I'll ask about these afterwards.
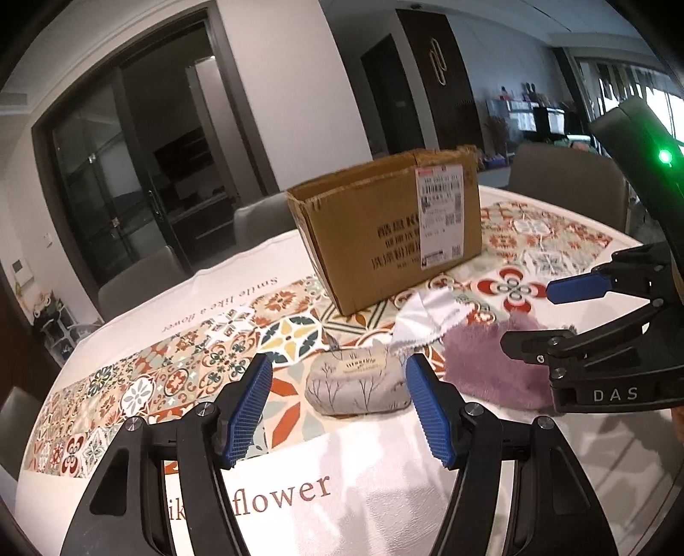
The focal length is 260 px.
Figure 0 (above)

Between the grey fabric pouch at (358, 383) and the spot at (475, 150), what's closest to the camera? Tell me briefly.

The grey fabric pouch at (358, 383) is closer.

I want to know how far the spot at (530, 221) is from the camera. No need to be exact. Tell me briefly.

Somewhere near 39 cm.

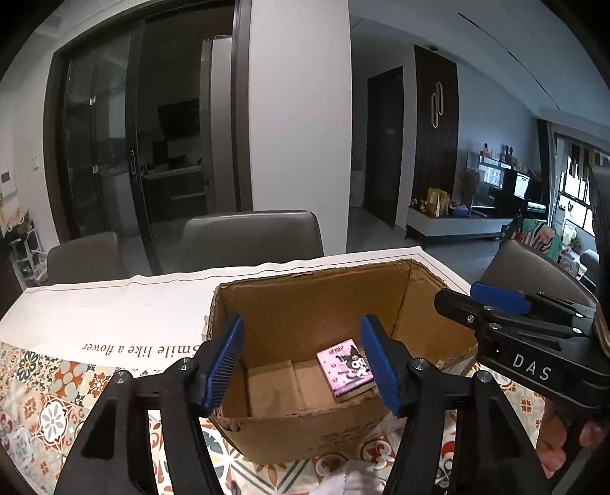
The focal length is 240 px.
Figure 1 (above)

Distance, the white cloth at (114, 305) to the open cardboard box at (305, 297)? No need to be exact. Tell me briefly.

roughly 45 cm

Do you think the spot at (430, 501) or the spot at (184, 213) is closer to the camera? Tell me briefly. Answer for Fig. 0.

The spot at (430, 501) is in front.

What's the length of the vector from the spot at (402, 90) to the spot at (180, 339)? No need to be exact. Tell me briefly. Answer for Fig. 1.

approx 295 cm

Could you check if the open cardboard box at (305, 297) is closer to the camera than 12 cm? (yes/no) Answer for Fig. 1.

no

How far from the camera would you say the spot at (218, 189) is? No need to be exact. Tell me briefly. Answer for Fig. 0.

That's 299 cm.

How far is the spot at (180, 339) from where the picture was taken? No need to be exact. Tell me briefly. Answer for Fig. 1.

34 cm from the camera.

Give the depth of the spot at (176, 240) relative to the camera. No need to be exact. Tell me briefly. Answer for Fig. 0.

Around 137 cm.

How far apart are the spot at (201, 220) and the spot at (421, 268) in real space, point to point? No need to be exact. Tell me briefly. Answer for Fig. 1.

Estimated: 52 cm.

